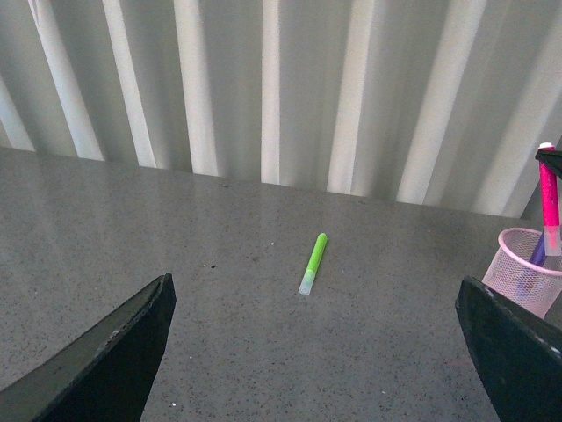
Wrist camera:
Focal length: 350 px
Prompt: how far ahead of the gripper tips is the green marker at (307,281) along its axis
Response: 30.0 cm

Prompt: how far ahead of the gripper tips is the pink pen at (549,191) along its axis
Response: 25.5 cm

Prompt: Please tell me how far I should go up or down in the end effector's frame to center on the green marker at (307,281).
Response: 25.3 cm down

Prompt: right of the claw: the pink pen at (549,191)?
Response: yes

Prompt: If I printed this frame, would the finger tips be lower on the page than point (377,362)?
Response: no

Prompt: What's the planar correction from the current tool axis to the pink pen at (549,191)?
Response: 27.7 cm right, 9.2 cm down

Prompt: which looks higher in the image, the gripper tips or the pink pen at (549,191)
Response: the pink pen at (549,191)

